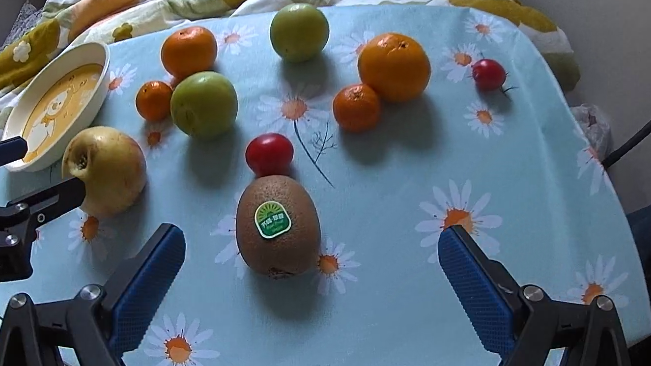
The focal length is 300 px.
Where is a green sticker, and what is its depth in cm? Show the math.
Position in the image: (278, 224)
Opposite edges: (256, 226), (287, 211)
Size in the image = sqrt((287 - 256)**2 + (226 - 211)**2) = 34 px
Actual size ~ 1.9 cm
Distance from the camera = focal length * actual size / size in the image = 300 * 1.9 / 34 = 16.8 cm
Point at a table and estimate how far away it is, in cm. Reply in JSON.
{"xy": [530, 191], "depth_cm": 18.2}
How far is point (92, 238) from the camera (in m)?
0.20
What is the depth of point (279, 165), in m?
0.20
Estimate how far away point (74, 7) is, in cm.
67.2
